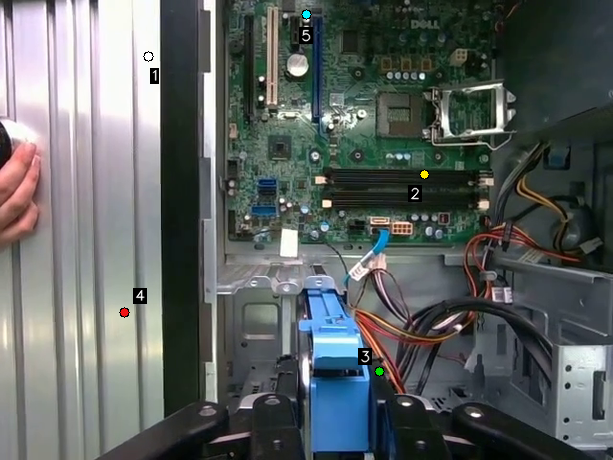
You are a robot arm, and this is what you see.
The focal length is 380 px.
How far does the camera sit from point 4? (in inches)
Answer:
14.5
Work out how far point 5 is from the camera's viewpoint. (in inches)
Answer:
13.6
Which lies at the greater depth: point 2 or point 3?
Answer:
point 2
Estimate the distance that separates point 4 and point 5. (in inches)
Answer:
13.0
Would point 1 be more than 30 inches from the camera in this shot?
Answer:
nope
